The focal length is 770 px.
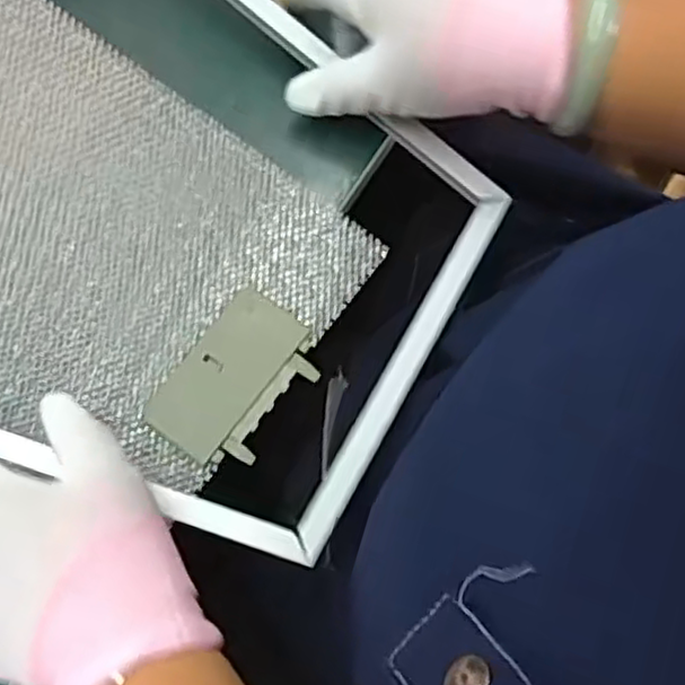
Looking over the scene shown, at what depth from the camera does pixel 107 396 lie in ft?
1.245

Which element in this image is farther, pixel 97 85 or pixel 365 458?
pixel 97 85

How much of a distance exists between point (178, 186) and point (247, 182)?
36mm

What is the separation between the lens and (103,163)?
1.330ft

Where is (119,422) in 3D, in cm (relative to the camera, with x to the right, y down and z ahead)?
(-11.2, 4.0, 37.7)

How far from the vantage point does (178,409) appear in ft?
1.236

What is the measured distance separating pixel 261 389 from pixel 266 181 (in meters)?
0.109

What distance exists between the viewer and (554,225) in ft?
1.513

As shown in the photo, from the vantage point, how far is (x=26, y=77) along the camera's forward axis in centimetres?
41.5

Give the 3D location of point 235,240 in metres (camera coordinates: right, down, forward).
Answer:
(-0.056, -0.052, 0.399)

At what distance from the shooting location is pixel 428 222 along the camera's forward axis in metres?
0.497

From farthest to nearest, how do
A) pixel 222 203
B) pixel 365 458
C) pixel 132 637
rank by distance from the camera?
pixel 222 203
pixel 365 458
pixel 132 637

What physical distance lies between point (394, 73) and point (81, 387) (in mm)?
213

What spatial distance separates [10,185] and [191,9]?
14.2 cm

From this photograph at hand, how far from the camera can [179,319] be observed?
0.390m

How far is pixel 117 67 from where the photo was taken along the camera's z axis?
41.2 centimetres

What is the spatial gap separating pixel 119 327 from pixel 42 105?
0.130 m

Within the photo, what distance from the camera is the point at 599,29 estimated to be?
13.67 inches

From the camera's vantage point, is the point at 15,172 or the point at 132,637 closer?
the point at 132,637

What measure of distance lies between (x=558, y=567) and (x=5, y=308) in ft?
0.999

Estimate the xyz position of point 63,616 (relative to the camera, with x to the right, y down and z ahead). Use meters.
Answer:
(-0.101, 0.099, 0.271)

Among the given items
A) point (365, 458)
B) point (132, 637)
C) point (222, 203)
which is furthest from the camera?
point (222, 203)

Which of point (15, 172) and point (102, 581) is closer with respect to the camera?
point (102, 581)
